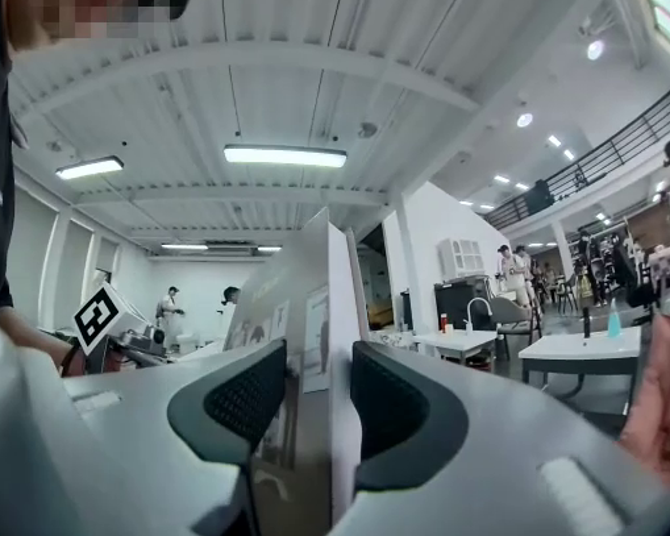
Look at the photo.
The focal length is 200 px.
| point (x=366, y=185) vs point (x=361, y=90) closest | point (x=361, y=90) |
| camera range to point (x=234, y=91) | 1.15 meters |
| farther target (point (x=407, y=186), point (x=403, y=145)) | point (x=407, y=186) |
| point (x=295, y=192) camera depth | 2.71 meters |
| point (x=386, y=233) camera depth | 3.49 meters |
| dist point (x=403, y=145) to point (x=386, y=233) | 1.68 meters |
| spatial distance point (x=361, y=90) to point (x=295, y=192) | 1.67 meters |
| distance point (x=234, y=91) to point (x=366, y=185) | 2.12 meters |
